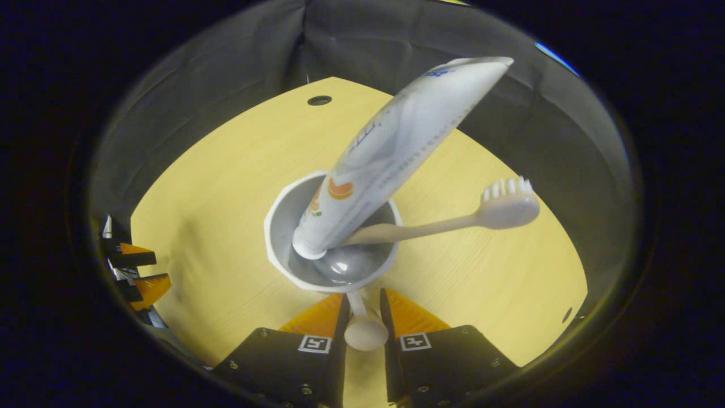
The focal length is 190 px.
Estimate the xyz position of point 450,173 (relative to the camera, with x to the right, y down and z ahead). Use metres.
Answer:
(0.133, -0.061, 0.255)

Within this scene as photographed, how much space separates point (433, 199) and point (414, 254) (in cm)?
8.8

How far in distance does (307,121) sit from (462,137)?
0.305 meters

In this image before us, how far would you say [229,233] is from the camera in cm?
19.6

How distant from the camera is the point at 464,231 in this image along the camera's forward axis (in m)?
0.213

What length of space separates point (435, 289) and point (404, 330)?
0.392 feet

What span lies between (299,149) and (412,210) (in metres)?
0.199

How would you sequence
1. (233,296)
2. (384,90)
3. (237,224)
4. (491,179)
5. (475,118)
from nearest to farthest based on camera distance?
(233,296)
(237,224)
(491,179)
(475,118)
(384,90)

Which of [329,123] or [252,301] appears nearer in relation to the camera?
[252,301]

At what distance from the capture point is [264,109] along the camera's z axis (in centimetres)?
32.1

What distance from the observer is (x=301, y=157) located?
0.830ft

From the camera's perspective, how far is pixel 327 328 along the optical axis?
3.27 inches

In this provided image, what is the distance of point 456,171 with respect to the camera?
0.258 m

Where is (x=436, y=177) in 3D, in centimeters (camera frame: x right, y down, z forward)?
(10.7, -5.1, 24.9)

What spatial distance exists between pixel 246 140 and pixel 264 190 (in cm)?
15.4

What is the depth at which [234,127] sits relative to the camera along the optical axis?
295 millimetres

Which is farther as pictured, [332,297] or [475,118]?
[475,118]

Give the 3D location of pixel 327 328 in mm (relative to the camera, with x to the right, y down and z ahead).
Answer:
(-21, 79, 82)

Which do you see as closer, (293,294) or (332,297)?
(332,297)

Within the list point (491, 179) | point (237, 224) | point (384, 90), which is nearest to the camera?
point (237, 224)

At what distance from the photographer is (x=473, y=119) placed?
30.4 cm

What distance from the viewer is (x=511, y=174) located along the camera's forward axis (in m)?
0.269

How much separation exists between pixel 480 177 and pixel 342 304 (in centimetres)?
28.9
